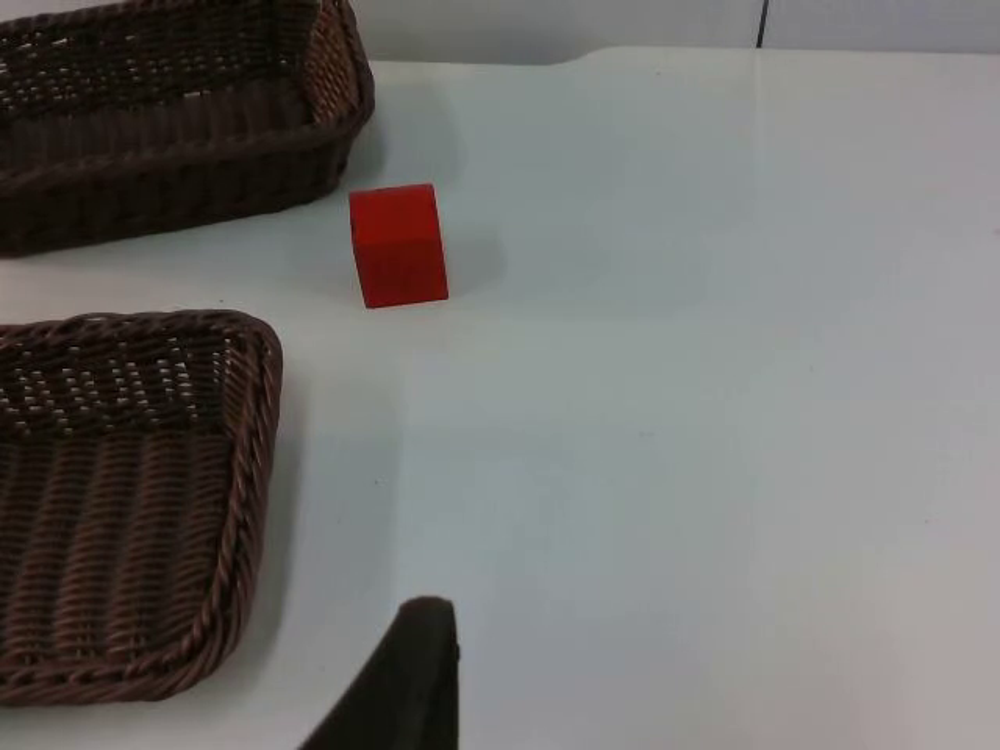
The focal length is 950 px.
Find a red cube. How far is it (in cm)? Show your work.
Location: (397, 244)
Opposite edges: (390, 188), (404, 303)
Apparent size = √((404 - 390)² + (303 - 188)²) = 116 px
True size ≈ 6.6 cm
Distance = focal length × true size / apparent size = 950 × 6.6 / 116 = 54.1 cm
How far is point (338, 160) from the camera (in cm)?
59.8
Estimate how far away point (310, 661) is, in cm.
41.7
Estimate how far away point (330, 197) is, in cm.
62.7
